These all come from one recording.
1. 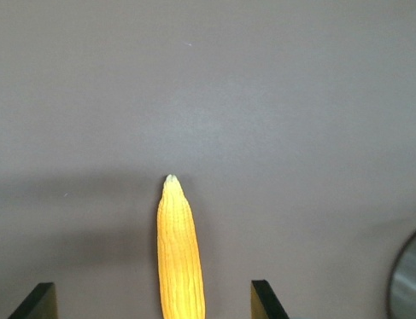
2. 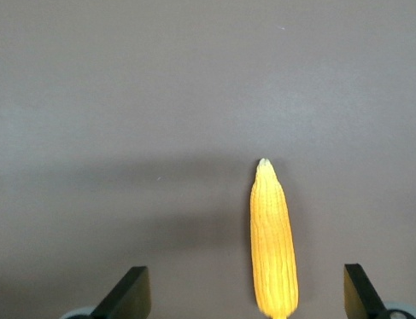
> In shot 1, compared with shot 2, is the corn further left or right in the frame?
Left.
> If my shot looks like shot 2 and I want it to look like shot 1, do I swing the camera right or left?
Right.
